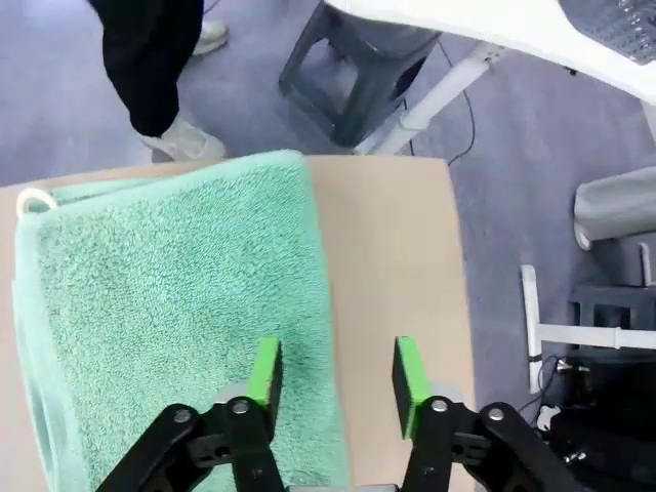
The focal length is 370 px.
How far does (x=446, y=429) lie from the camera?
90 mm

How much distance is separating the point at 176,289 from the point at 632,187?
1524mm

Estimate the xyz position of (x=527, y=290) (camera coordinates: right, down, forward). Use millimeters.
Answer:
(708, 136, 1201)

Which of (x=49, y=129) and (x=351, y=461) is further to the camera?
(x=49, y=129)

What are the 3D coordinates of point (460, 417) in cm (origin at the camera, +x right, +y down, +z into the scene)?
(3.8, 4.8, 9.7)

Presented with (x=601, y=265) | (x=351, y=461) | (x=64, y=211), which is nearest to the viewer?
(x=64, y=211)

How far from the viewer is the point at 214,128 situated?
1064 mm

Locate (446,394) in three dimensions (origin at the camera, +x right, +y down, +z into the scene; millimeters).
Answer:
(37, 45, 108)

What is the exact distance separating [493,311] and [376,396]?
3.735 feet

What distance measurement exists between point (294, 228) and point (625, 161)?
2155 millimetres

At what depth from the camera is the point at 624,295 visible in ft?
3.379

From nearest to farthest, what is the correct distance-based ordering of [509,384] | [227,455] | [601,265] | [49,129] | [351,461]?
[227,455] < [351,461] < [49,129] < [509,384] < [601,265]

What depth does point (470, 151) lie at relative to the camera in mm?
1249

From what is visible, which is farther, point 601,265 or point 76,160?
point 601,265

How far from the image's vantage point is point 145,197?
6.60 inches

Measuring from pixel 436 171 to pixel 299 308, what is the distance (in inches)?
4.85

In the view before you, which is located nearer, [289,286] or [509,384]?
[289,286]

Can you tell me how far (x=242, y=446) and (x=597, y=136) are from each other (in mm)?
2044

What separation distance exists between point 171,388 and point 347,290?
4.18 inches

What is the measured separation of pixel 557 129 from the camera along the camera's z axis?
1384 mm

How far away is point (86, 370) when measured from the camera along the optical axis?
150 millimetres

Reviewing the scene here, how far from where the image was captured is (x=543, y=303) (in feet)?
4.106

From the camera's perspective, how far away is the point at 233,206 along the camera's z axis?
0.566ft
